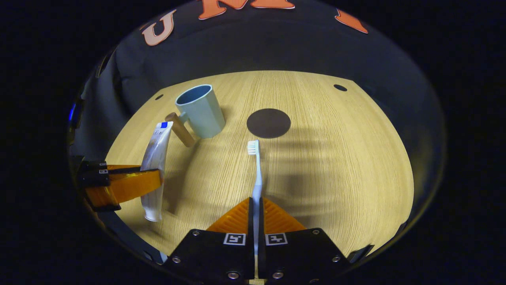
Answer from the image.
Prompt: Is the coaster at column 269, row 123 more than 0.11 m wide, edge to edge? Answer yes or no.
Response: No.

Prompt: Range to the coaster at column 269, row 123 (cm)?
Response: ~24.4 cm.

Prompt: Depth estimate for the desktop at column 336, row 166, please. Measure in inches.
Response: ~6.8 in.

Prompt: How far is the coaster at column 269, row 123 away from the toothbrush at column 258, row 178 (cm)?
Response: ~13.3 cm.

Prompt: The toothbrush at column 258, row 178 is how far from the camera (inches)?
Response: ~6.2 in.

